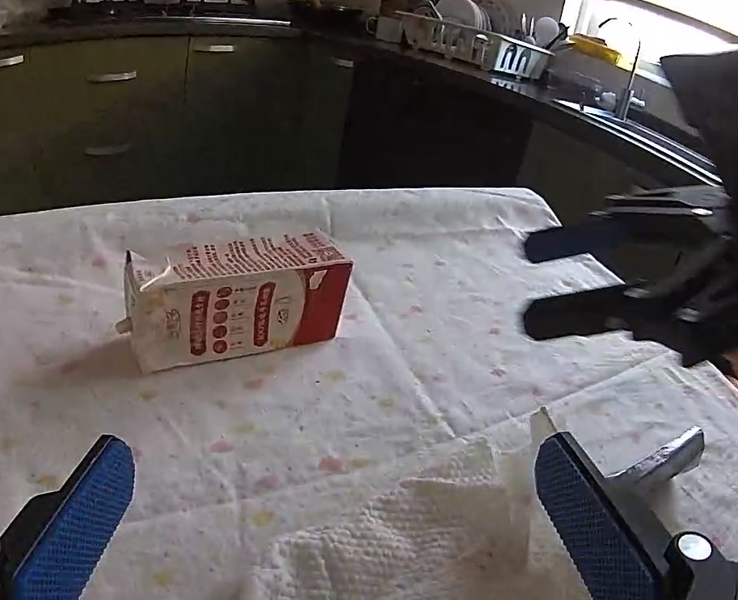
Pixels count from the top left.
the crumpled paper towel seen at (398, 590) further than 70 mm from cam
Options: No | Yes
Yes
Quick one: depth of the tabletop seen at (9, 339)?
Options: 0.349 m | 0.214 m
0.214 m
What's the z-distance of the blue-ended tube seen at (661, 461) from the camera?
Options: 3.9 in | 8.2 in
8.2 in
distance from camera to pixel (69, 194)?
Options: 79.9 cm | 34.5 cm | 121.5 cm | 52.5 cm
121.5 cm
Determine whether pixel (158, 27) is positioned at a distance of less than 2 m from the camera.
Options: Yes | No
Yes
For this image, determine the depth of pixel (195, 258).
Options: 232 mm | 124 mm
232 mm
